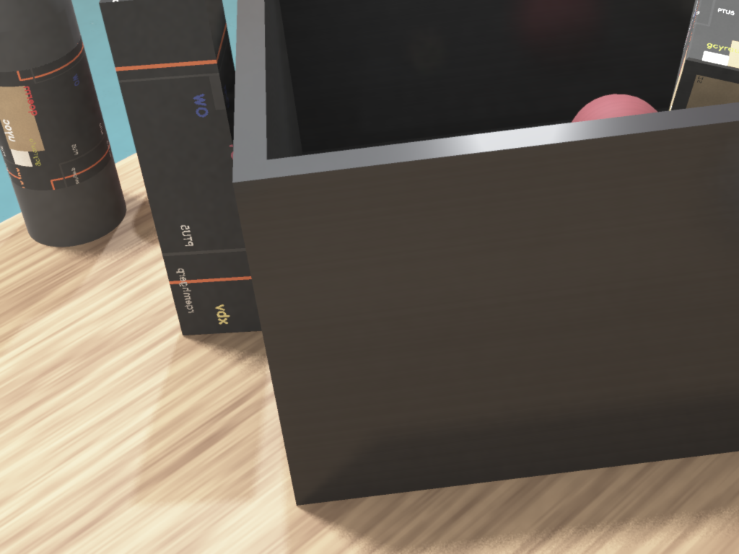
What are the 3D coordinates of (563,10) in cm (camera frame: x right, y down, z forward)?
(11.4, -15.7, 70.7)

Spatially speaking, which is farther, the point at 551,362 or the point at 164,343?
the point at 164,343

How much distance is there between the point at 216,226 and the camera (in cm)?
58.2

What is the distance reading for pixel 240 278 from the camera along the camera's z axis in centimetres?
60.2

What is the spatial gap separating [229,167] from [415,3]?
0.196 meters

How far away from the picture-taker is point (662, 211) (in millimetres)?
445

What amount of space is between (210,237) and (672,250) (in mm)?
233

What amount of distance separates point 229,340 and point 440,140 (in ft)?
0.748

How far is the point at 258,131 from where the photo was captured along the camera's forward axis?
44.9cm

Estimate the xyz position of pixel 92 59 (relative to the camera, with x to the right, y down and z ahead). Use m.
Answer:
(-0.692, -0.542, 2.995)

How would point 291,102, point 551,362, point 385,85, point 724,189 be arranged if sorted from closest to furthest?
point 724,189 < point 551,362 < point 291,102 < point 385,85

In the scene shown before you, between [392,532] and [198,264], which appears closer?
[392,532]

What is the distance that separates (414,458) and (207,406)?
0.121m

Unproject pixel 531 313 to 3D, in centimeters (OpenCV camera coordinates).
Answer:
(6.3, 1.4, 47.0)

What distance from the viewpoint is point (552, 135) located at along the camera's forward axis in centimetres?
42.7

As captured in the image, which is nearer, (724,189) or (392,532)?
(724,189)

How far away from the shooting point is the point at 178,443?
56.5 cm

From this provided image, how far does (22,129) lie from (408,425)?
0.292 meters

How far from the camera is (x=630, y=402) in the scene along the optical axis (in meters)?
0.504

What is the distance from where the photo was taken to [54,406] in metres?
0.593

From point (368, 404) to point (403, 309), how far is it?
0.168ft

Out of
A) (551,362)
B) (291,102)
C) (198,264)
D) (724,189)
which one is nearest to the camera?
(724,189)

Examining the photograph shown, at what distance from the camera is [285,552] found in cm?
50.8
